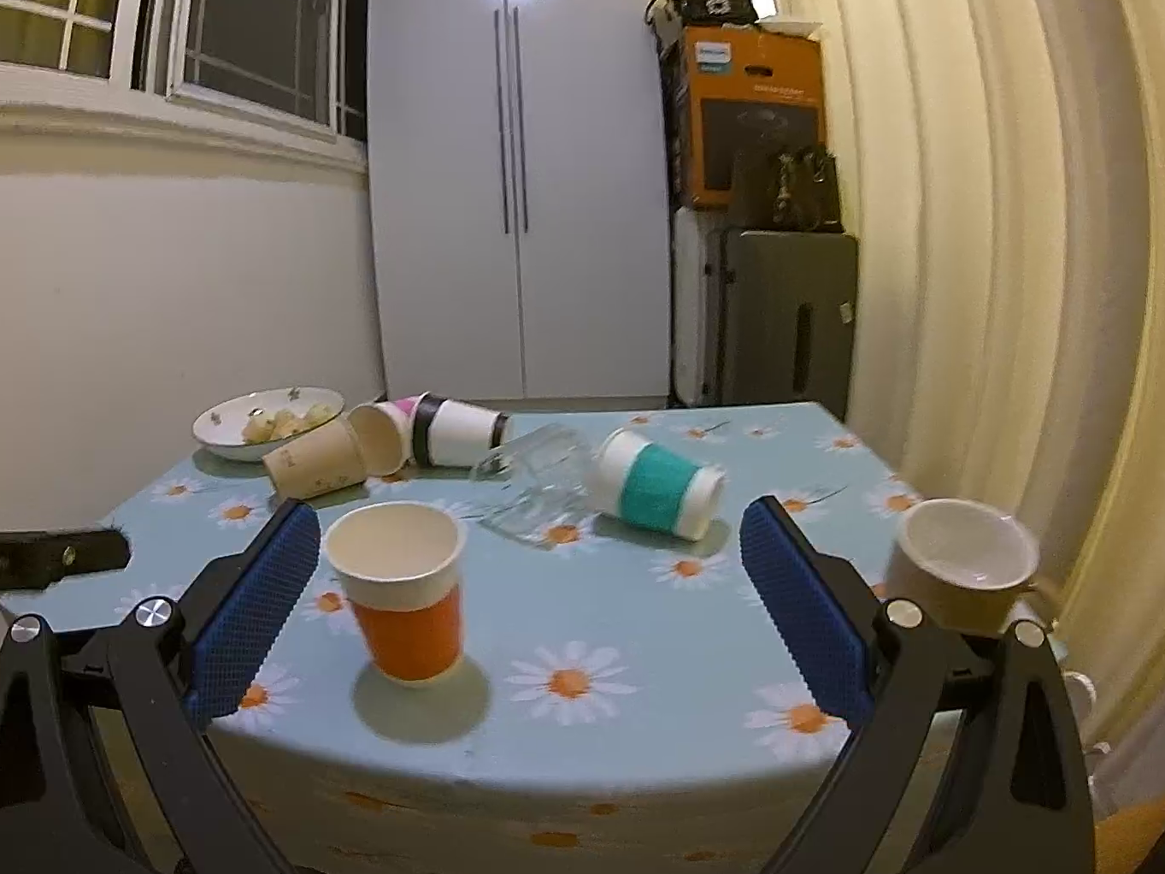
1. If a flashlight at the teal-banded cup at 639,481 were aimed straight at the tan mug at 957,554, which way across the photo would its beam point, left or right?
right
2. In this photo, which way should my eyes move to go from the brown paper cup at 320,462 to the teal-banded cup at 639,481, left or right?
right
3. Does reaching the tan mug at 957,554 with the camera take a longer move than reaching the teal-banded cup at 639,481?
no
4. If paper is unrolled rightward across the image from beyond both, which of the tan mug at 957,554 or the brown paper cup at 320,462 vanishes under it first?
the brown paper cup
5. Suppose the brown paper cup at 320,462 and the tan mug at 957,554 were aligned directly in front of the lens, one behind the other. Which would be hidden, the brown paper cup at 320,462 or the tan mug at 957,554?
the brown paper cup
